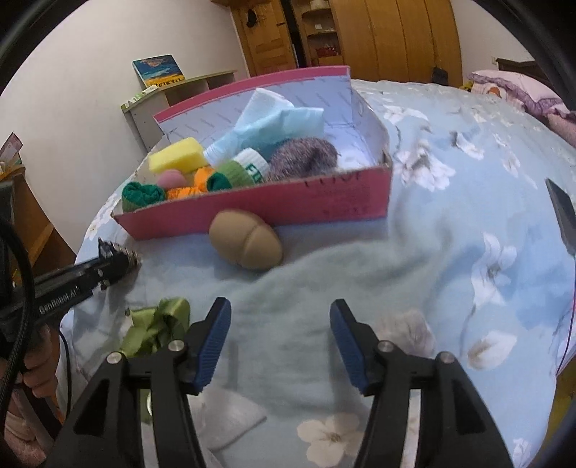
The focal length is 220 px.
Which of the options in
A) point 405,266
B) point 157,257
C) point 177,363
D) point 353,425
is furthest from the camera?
point 157,257

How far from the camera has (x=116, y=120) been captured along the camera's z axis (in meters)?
1.026

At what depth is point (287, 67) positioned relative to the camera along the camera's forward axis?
91.95 inches

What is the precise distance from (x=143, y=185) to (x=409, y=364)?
0.815 ft

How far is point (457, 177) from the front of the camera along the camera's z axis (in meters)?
0.157

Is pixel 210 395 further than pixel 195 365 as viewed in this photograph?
Yes

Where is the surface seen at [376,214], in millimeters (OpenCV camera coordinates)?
(79, -26, 162)

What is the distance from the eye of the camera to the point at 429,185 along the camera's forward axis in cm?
15.7

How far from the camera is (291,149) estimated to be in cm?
17.7

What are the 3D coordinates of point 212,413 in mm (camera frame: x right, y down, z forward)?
(-37, 93, 93)

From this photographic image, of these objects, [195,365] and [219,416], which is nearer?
[195,365]

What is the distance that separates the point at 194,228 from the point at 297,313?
0.125 metres

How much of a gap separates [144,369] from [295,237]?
13.8 cm

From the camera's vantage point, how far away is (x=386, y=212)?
0.530 feet

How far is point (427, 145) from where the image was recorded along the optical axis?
0.180 m

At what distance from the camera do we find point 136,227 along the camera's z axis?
0.204m

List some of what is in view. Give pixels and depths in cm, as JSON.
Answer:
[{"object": "tan egg-shaped sponge", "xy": [247, 245], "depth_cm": 15.0}, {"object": "pink box", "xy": [324, 202], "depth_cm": 15.6}, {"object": "green ribbon", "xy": [158, 324], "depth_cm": 13.8}]

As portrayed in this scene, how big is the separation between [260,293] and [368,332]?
83 millimetres
